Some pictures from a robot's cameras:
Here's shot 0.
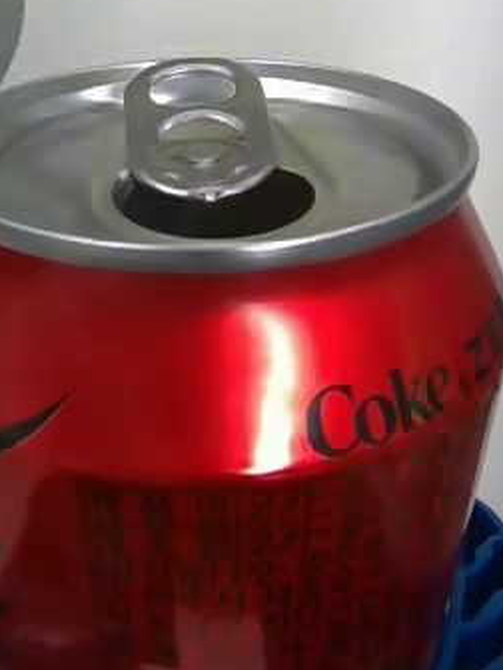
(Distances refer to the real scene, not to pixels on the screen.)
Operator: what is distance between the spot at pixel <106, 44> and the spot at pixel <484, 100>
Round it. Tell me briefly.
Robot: Straight line: 0.19 m.
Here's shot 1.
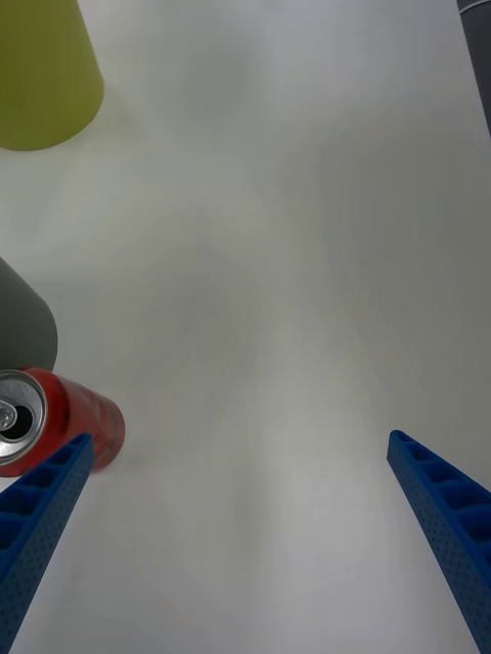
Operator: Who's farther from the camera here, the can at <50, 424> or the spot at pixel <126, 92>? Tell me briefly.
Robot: The spot at pixel <126, 92>, by depth.
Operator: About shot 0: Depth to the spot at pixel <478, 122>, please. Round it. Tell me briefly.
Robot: Maybe 0.40 m.
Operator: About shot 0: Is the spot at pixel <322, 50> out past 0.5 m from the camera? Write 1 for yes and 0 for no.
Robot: 0
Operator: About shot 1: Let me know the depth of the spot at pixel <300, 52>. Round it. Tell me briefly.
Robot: Roughly 0.49 m.
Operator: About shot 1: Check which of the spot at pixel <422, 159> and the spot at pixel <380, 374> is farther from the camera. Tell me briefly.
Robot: My answer is the spot at pixel <422, 159>.
